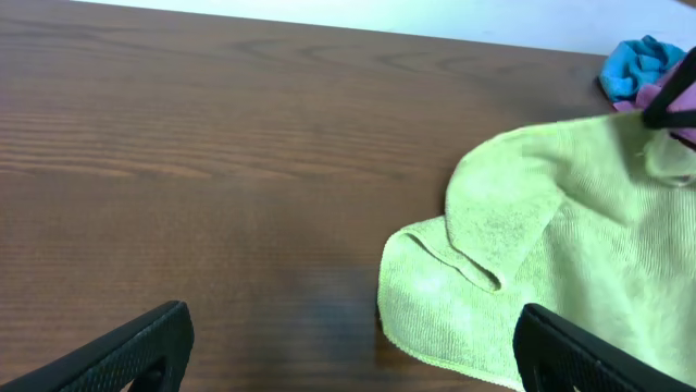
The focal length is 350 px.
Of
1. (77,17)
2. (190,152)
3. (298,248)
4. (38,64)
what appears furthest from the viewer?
(77,17)

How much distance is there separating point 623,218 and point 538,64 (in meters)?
0.39

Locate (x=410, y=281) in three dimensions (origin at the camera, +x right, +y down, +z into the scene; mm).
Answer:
(44, 62, 259)

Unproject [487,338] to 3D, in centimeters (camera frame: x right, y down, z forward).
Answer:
(9.4, 9.6, 24.0)

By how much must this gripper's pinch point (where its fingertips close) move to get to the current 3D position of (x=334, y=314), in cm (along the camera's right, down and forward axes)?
(-1.0, 4.5, 14.0)

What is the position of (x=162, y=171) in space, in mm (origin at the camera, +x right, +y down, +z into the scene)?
(-160, -21, 298)

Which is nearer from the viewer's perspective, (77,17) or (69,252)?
(69,252)

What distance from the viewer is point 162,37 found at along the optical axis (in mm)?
460

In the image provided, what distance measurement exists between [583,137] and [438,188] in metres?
0.13

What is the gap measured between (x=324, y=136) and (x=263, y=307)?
0.19m

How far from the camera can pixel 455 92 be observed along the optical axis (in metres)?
0.48

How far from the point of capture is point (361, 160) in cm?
34.8

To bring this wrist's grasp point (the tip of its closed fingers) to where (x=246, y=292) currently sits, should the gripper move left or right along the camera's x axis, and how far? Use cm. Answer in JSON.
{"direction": "left", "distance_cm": 6.9}

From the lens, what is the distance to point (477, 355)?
230 millimetres

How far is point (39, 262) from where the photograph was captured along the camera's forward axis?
0.748 feet

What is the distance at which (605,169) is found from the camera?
0.29 meters

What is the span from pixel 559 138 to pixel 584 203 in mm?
61

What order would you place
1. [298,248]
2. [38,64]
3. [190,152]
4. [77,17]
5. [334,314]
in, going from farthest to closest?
[77,17] > [38,64] > [190,152] > [298,248] > [334,314]

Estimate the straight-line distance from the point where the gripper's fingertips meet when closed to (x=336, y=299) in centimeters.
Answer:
15.3

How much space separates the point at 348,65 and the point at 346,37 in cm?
9.2

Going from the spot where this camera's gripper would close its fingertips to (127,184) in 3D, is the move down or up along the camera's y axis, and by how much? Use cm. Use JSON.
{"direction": "up", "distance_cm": 4.3}

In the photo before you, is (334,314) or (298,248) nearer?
(334,314)

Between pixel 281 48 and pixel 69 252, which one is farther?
pixel 281 48

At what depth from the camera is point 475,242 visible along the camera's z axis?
0.930 feet

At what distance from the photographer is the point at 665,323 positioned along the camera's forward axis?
25.7 cm

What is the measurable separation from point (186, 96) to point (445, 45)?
41.6 centimetres

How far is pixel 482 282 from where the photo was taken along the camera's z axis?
266 millimetres
